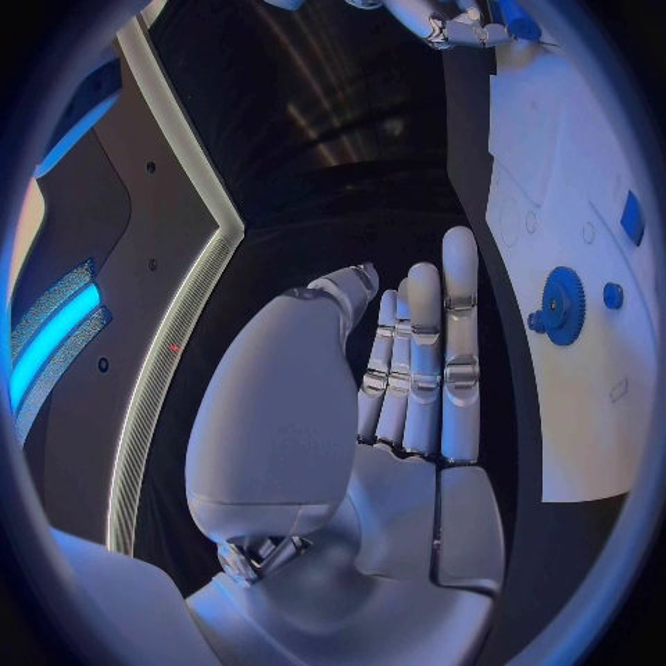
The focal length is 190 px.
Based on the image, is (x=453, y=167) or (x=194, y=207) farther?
(x=194, y=207)

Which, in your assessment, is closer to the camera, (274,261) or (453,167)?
(453,167)

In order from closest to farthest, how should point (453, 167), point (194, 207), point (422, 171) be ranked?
1. point (453, 167)
2. point (422, 171)
3. point (194, 207)

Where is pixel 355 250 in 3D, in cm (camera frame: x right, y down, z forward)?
(11.1, -35.7, 96.4)

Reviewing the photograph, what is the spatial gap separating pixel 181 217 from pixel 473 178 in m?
1.94

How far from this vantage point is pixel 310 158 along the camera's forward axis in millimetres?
1152

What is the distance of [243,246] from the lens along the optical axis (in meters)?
1.58

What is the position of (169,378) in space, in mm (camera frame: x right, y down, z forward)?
(-1266, 272, 1102)

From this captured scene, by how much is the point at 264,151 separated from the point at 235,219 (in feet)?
2.30

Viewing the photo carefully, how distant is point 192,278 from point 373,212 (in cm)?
147.5

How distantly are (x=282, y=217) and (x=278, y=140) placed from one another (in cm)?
52.4

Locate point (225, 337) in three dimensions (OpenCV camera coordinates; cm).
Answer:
(-71.3, 2.0, 110.7)

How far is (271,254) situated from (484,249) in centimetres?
130.1

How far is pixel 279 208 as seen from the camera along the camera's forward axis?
157.0 centimetres

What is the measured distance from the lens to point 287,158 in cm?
119.5

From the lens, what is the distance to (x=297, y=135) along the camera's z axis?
1.04 meters

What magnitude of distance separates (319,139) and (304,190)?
0.39 m

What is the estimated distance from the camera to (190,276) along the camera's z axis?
128.5 cm

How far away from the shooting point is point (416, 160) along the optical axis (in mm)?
912

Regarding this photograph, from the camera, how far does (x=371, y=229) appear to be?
0.98 m

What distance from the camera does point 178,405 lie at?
3.333ft

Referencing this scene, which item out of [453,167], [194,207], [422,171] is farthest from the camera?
[194,207]
